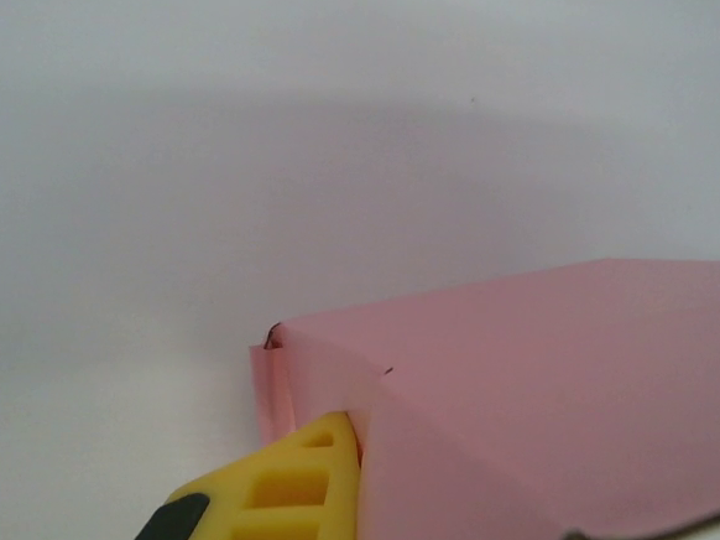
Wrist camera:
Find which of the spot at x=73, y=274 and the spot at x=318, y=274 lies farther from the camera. spot at x=318, y=274
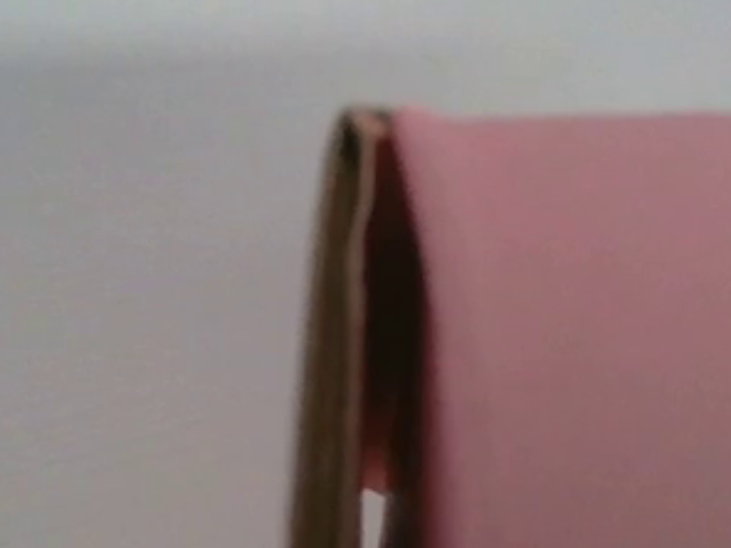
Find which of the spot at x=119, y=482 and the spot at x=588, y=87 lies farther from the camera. spot at x=588, y=87
